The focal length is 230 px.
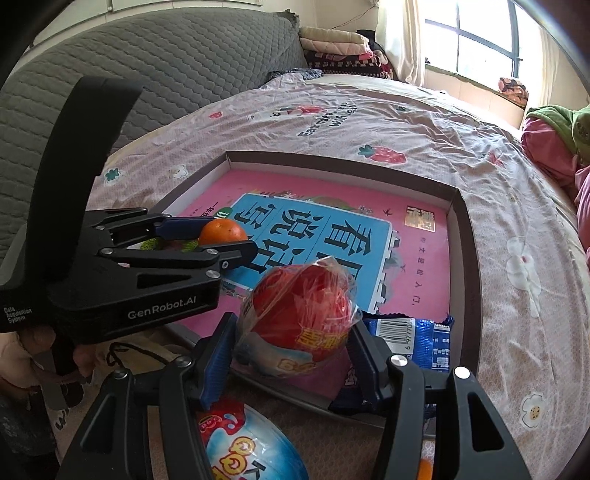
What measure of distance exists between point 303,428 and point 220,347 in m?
0.07

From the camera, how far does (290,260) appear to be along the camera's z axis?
0.595 feet

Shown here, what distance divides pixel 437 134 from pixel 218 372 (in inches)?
21.23

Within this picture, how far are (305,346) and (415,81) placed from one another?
259.2 cm

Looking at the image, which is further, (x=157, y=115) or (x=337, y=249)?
(x=157, y=115)

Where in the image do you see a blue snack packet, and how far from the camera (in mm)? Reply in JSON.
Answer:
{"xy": [417, 340], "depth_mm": 100}

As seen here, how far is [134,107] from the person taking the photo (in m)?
0.49

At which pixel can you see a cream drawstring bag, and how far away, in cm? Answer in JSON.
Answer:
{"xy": [148, 351], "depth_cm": 8.9}

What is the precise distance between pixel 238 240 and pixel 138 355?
10.5cm

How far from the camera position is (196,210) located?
0.813ft

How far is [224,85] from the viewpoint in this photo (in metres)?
0.78

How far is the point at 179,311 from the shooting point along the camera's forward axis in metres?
0.09

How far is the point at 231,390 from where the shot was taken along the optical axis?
0.12 m

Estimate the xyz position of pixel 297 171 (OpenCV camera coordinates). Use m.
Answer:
(0.005, -0.107, 0.266)

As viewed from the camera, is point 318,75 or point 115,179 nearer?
point 115,179

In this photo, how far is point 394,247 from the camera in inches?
7.08

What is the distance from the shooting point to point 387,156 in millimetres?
301

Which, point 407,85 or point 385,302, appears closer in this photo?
point 385,302

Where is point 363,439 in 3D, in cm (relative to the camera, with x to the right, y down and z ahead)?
(4.0, 10.3, 9.3)
